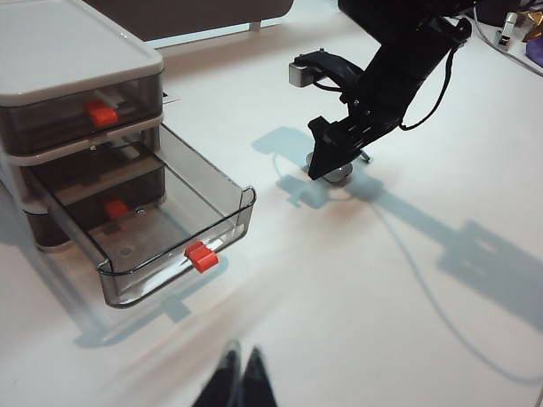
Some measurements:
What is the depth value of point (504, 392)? Roughly 33.3 centimetres.
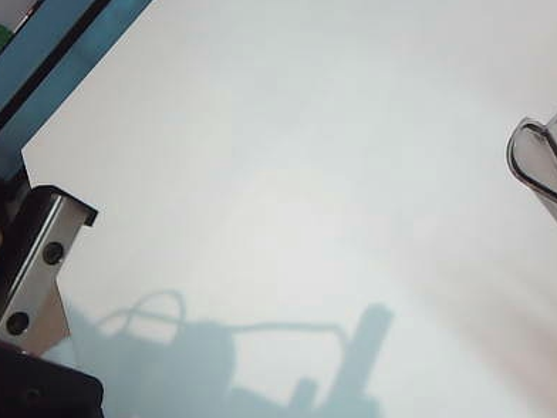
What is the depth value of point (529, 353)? Roughly 26.0 centimetres.
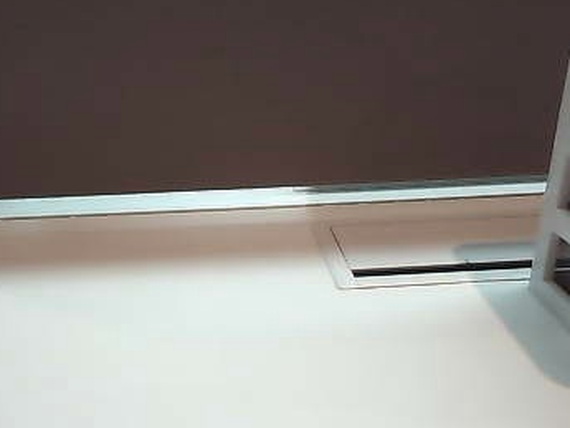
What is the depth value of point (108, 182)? Roughly 59.9 centimetres.
